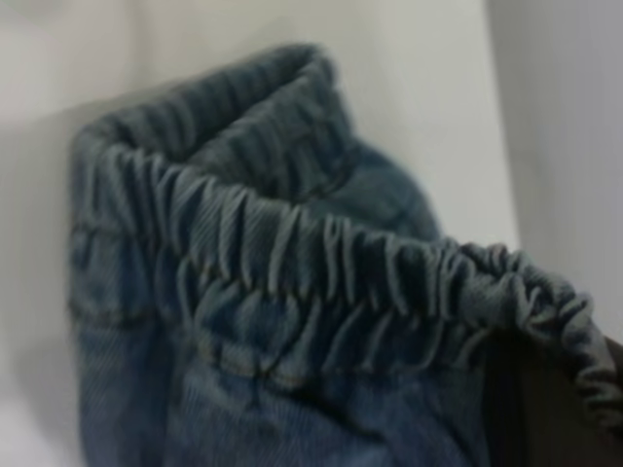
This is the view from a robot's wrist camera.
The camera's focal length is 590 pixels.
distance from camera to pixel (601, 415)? Approx. 96 millimeters.
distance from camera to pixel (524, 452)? Approx. 85 millimeters.
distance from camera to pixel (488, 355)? Approx. 125 millimeters.
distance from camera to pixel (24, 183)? Approx. 153 millimeters.
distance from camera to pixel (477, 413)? Approx. 134 millimeters.
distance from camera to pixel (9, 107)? Approx. 150 millimeters.
